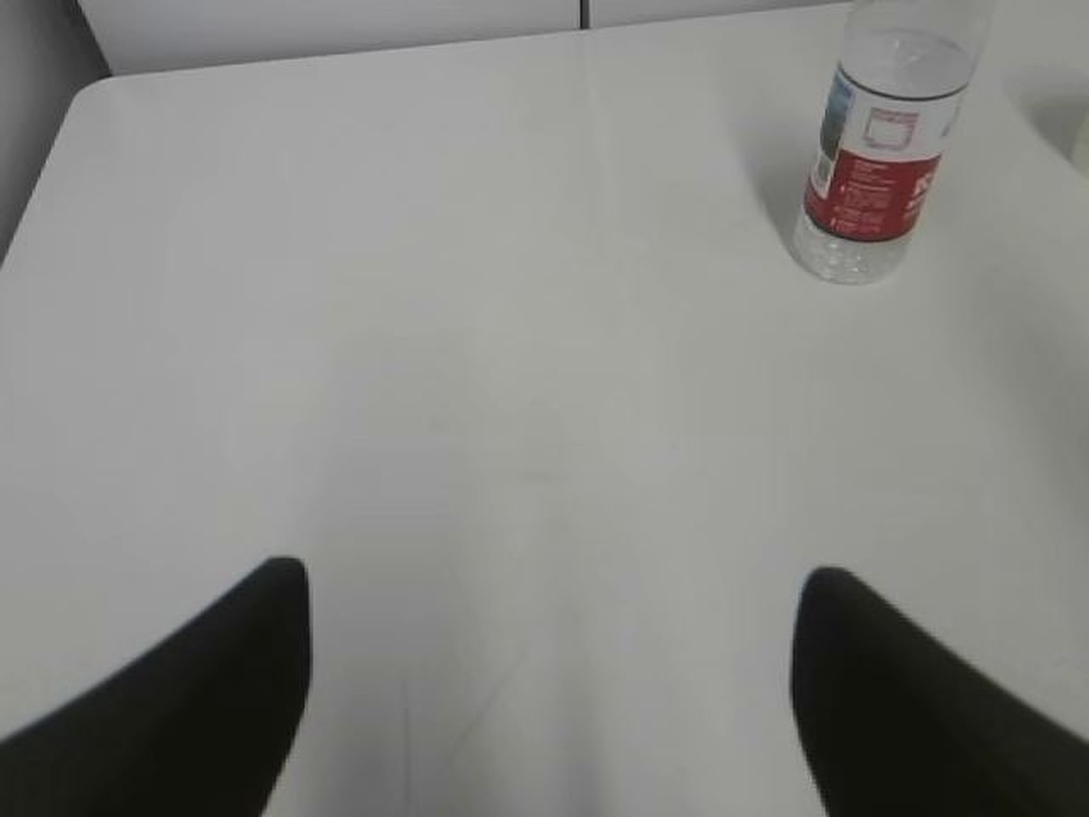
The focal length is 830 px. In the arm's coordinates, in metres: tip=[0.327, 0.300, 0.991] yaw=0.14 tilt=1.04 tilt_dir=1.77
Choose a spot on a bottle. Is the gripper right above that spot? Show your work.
Bottle: at (883, 145)
Going straight down, the gripper lands: below the picture
Gap right in the picture ≈ 0.148 m
Gap up in the picture ≈ 0.297 m
Picture right, in the arm's axes = (cos(yaw), sin(yaw)) = (cos(0.14), sin(0.14)) = (0.990, 0.140)
Picture up, in the arm's axes = (-sin(yaw), cos(yaw)) = (-0.140, 0.990)
Move = gap right · picture right + gap up · picture up = 0.148 · (0.990, 0.140) + 0.297 · (-0.140, 0.990) = (0.105, 0.315) m
Target = tip + move = (0.327, 0.300) + (0.105, 0.315) = (0.432, 0.615) m
Distance to move = √(0.105² + 0.315²) = 0.332 m
Lined up (within 0.02 m)? 0.332 ≥ 0.02, so no
